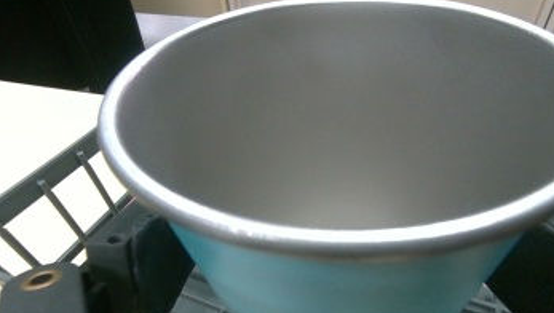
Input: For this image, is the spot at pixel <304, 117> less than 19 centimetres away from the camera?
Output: yes
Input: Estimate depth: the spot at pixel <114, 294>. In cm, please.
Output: Its depth is about 6.7 centimetres.
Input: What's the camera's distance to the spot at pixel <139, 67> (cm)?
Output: Its depth is about 6.8 centimetres.
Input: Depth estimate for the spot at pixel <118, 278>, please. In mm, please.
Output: Estimated at 65 millimetres.
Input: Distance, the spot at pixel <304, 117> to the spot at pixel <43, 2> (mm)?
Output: Looks like 1429 millimetres.
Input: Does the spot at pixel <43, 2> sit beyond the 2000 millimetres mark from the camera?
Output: no
